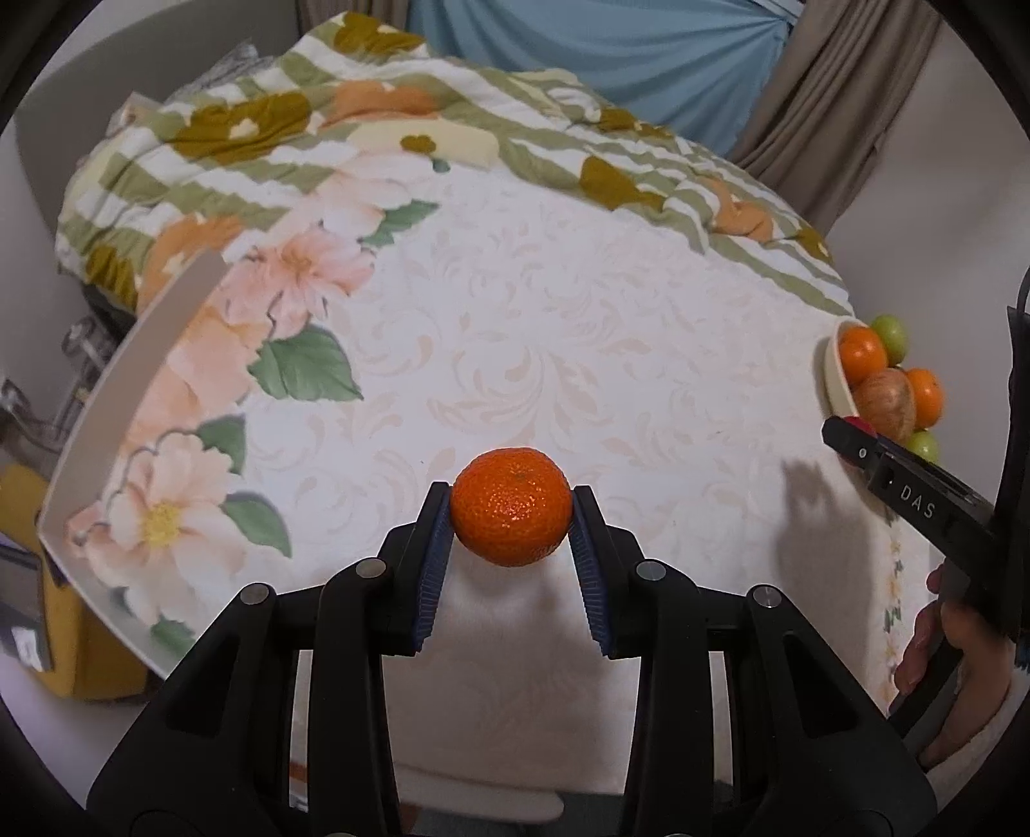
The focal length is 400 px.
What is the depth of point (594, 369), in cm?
22.7
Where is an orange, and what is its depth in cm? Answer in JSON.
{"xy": [509, 498], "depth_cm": 10.0}
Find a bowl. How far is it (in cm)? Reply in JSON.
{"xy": [838, 393], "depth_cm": 24.2}
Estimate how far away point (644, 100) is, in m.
1.108
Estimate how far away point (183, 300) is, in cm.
16.5
